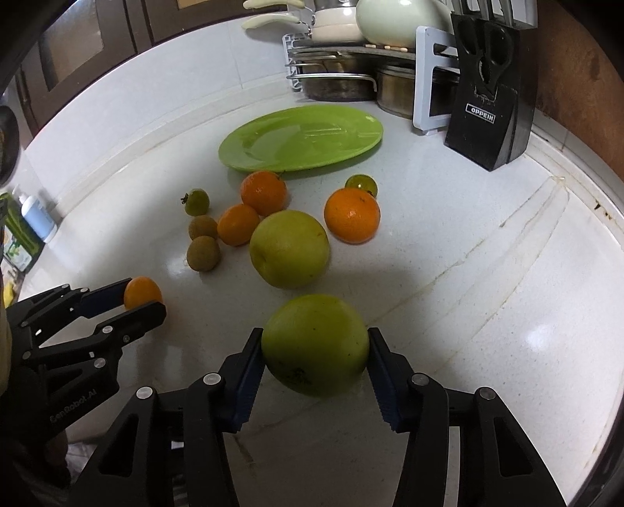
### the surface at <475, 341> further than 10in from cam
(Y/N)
N

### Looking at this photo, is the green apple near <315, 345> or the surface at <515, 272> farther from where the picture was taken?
the surface at <515, 272>

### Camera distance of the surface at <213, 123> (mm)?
around 433mm

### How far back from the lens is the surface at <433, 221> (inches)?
around 7.4in

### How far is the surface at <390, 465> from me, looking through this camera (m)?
around 0.093m

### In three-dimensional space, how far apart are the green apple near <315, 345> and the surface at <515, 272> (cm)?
around 17.9cm

